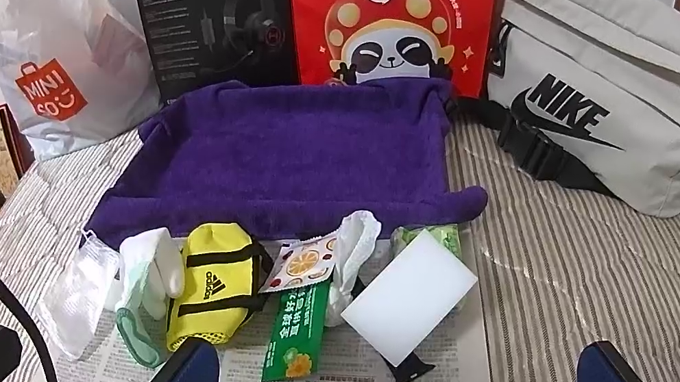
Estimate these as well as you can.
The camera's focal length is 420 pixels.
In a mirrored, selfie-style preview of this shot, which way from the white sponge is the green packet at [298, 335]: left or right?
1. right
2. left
1.
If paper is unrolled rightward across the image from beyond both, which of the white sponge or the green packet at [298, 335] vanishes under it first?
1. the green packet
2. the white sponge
1.
